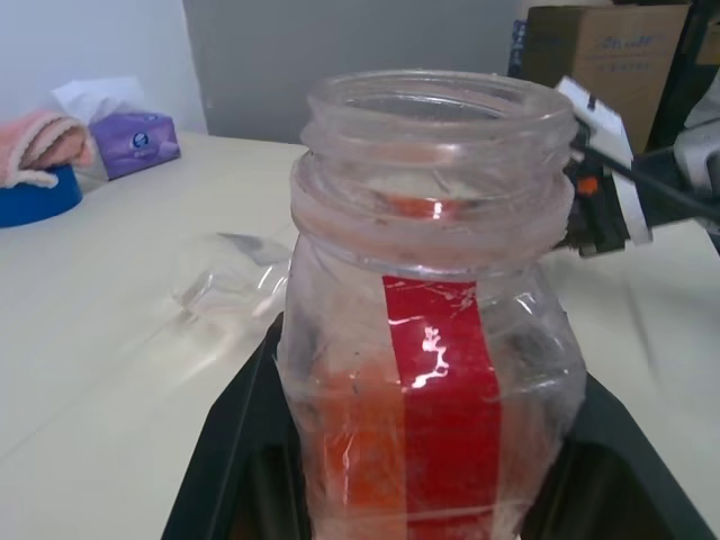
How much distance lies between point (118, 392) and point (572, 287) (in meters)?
0.328

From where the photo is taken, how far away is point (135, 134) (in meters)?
0.594

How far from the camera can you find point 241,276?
28.3 cm

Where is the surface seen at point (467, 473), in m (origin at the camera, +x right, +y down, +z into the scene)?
(0.015, 0.027, 0.061)

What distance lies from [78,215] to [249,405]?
53.0 cm

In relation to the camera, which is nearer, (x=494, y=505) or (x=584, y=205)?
(x=494, y=505)

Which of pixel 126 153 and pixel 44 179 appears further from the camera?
pixel 126 153

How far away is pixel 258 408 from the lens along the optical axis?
0.208 ft

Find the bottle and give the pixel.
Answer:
(433,339)

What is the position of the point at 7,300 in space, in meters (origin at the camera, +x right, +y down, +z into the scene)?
(-0.285, 0.022, 0.353)

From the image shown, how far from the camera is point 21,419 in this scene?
0.251m

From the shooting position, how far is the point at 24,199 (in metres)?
0.462

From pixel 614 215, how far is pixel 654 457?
0.725 feet

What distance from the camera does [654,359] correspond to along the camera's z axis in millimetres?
279

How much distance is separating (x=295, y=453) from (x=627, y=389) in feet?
0.859

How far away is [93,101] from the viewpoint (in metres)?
0.581

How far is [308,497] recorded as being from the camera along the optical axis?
66 mm
